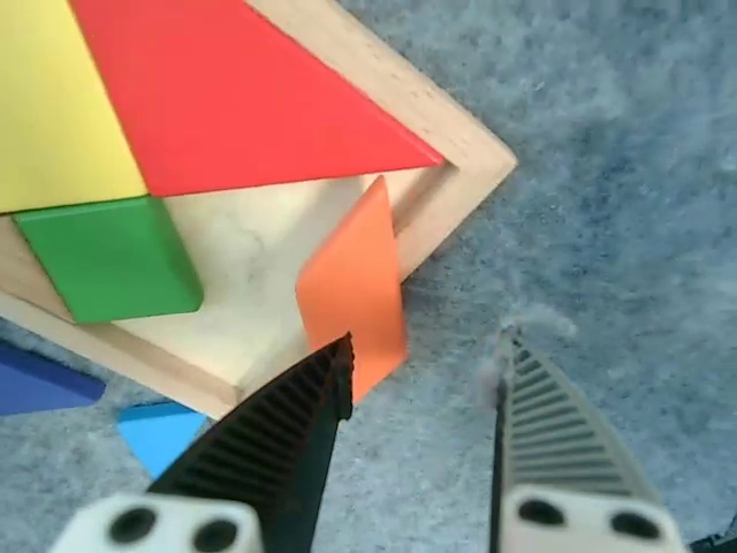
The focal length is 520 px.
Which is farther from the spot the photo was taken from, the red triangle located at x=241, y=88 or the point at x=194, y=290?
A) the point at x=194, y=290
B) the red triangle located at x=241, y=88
A) the point at x=194, y=290
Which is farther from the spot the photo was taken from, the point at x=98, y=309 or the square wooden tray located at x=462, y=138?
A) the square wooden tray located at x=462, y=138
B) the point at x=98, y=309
B) the point at x=98, y=309
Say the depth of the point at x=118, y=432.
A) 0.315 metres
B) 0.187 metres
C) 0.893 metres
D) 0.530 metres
B) 0.187 metres
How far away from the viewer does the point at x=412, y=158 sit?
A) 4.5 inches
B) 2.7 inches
A) 4.5 inches
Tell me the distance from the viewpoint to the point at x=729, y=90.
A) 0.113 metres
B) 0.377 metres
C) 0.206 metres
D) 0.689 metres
A) 0.113 metres
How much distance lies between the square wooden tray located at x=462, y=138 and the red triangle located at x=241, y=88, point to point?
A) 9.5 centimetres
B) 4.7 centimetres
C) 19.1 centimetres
B) 4.7 centimetres
